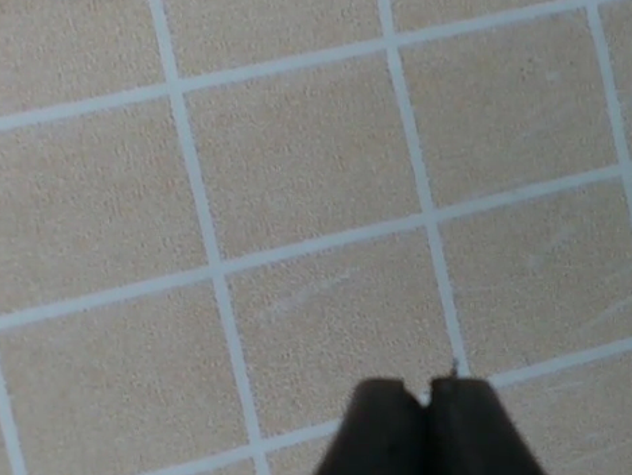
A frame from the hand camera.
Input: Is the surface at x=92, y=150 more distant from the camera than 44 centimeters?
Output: Nope.
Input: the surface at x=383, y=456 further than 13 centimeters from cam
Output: Nope.
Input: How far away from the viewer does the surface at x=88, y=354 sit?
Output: The depth of the surface at x=88, y=354 is 25.5 centimeters.
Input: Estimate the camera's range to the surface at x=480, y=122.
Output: Looking through the camera, the surface at x=480, y=122 is about 26.5 centimeters away.
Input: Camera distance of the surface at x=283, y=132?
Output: The camera sees the surface at x=283, y=132 at a depth of 25.8 centimeters.
